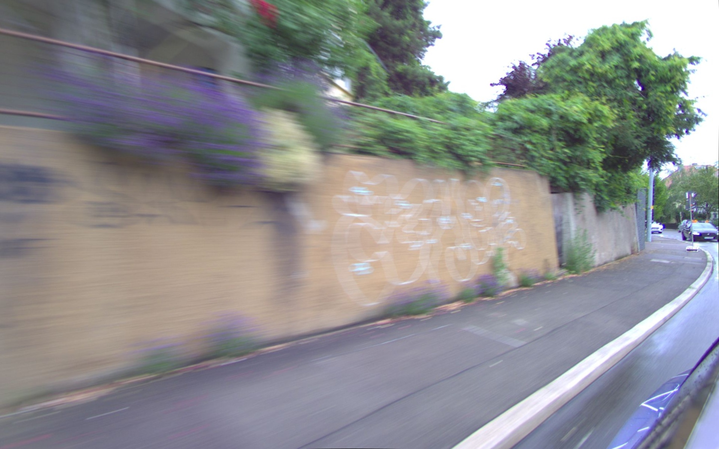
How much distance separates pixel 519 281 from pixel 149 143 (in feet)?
23.1

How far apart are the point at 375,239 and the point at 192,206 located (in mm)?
2394

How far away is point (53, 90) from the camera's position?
9.39 ft

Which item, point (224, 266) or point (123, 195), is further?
point (224, 266)

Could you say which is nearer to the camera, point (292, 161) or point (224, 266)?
point (224, 266)

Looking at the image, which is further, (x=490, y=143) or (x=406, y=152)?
(x=490, y=143)

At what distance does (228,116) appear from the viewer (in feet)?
11.3

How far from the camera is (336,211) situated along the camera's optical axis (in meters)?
4.67

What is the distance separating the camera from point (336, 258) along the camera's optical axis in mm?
4615

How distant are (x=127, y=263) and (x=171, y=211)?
0.56m

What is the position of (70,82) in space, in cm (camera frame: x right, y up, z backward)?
(-223, 104, -292)

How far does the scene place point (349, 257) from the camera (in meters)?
4.72

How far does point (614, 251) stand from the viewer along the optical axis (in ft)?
41.4

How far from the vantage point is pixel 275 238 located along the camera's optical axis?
402cm

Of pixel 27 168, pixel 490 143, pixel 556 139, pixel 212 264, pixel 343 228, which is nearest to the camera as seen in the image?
pixel 27 168

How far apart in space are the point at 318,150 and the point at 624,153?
12.2 m

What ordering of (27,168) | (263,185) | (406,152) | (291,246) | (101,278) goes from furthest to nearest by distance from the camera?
(406,152) → (291,246) → (263,185) → (101,278) → (27,168)

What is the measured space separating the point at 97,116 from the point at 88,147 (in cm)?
41

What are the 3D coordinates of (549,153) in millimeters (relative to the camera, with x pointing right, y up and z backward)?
(4708, 1559, -8991)

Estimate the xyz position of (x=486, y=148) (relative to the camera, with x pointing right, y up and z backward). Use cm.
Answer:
(258, 136, -729)

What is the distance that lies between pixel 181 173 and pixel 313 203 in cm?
149

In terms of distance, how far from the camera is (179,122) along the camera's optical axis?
3193 mm

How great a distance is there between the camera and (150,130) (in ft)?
10.1
